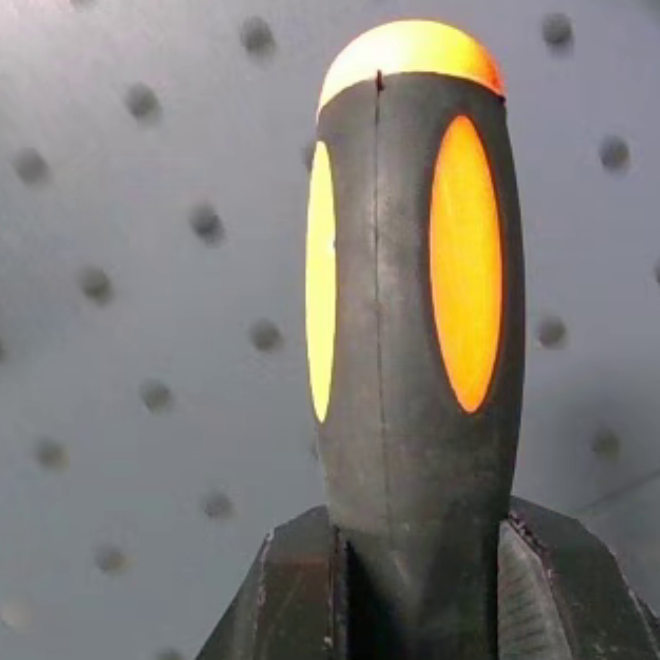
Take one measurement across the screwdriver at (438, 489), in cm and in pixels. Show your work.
Physical size ≈ 1.9 cm
Endpoints: (327, 489), (509, 489)
Size in pixels = 509 − 327 = 182 px
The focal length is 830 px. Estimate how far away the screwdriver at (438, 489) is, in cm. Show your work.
Distance from the camera = focal length × physical size / size in pixels = 830 × 1.9 / 182 = 8.7 cm
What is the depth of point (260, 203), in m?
0.172
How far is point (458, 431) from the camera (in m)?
0.082
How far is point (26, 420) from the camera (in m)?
0.177
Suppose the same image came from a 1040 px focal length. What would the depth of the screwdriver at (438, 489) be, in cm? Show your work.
Distance from the camera = focal length × physical size / size in pixels = 1040 × 1.9 / 182 = 10.9 cm
